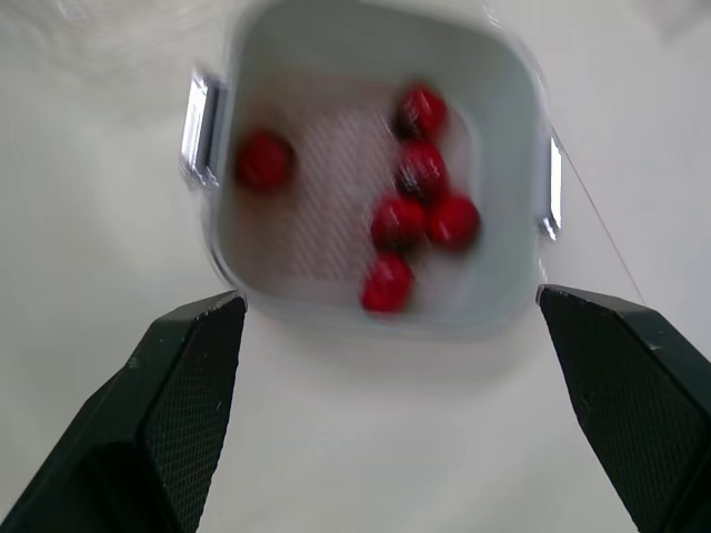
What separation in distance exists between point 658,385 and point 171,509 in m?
0.072

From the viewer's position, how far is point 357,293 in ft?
0.772

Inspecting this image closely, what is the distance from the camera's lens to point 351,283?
23.6 centimetres

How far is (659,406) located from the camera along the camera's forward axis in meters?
0.062

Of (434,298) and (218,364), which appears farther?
(434,298)

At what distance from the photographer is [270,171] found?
8.67 inches

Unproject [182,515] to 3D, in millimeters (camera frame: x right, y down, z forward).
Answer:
(-26, 37, 65)

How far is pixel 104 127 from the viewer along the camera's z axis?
220 mm

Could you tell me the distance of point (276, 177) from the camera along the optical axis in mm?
222

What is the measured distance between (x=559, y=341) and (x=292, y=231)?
0.163 metres

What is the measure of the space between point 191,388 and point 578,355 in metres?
0.072

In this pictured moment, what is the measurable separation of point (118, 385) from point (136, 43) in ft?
0.753

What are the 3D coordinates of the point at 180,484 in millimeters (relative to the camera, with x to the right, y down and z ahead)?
(-25, 32, 63)

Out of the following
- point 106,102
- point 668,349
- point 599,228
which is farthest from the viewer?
point 599,228

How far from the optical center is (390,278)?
22.7cm

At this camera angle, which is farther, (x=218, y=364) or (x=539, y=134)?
(x=539, y=134)

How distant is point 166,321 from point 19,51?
23.0 cm

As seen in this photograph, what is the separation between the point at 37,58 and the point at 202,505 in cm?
24.7

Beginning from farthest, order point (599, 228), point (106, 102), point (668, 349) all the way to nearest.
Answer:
1. point (599, 228)
2. point (106, 102)
3. point (668, 349)

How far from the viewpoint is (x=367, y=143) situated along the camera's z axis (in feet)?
0.820

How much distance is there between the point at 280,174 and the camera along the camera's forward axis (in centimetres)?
22.3

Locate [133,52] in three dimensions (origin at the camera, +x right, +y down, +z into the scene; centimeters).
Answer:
(-11.6, -11.2, 22.7)

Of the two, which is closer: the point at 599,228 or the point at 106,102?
the point at 106,102
